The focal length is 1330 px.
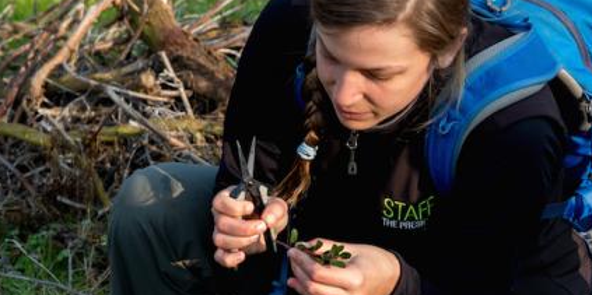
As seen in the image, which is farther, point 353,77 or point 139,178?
point 139,178

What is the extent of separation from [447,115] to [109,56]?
2.23m

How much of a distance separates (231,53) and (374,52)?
6.64 ft

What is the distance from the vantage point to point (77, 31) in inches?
160

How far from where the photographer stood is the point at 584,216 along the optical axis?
8.96 feet

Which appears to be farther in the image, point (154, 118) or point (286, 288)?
point (154, 118)

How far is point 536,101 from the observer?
2.52 m

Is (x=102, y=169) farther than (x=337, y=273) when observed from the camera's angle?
Yes

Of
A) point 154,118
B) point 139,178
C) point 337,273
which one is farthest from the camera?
point 154,118

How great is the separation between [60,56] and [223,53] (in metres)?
0.57

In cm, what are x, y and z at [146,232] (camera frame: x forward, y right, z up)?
(289, -32, -19)

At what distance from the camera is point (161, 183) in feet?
9.71

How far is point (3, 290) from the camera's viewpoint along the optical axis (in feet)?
12.4

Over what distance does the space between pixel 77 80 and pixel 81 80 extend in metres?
0.03

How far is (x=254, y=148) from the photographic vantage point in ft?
8.90

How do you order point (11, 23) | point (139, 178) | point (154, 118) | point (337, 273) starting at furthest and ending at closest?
point (11, 23), point (154, 118), point (139, 178), point (337, 273)

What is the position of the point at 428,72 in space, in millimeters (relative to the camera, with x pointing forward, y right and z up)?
(2576, 259, 147)

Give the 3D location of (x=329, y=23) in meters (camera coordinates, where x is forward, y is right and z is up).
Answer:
(2.46, 0.06, 0.23)

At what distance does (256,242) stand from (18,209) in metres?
1.42

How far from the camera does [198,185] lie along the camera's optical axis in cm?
297

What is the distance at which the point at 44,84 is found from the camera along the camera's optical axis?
4310 mm

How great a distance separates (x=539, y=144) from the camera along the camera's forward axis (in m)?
2.51

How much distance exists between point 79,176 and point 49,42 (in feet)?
1.99
